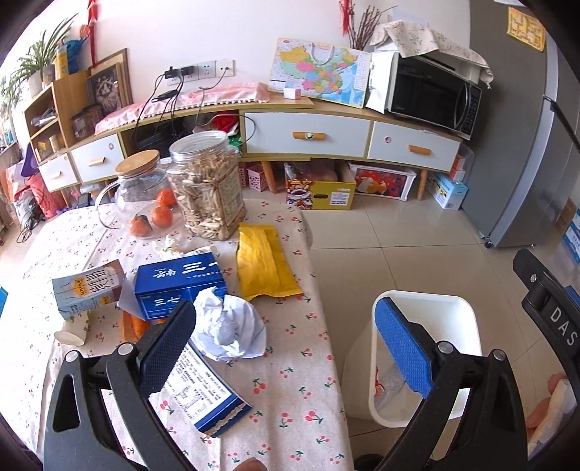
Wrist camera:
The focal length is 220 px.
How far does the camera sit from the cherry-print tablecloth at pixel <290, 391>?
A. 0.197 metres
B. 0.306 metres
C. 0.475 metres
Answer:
A.
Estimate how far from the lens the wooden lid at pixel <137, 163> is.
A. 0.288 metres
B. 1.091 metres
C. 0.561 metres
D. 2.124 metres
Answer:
A.
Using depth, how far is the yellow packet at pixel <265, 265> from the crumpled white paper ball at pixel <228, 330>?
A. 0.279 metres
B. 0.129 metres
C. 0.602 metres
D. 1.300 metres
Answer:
B.
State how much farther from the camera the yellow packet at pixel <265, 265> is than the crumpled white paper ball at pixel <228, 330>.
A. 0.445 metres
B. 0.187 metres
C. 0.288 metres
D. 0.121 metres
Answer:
D.
